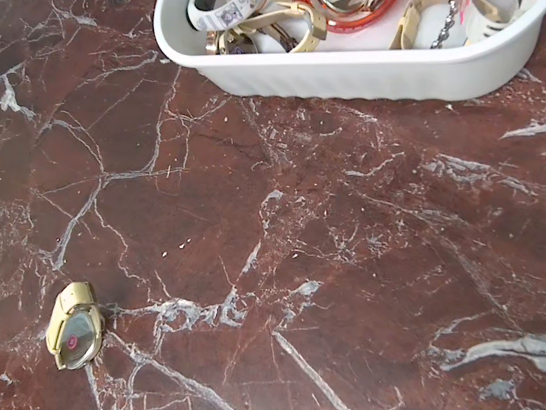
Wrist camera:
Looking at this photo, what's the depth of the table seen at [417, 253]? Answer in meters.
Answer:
about 0.266 m
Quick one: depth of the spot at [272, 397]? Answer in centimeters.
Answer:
about 27.9 cm
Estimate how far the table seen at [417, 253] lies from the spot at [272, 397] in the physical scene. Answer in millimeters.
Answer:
about 115 mm
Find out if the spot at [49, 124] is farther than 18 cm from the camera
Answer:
yep
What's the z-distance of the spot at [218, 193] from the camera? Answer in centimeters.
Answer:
about 33.8 cm
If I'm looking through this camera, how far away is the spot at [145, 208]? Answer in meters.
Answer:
about 0.364 m
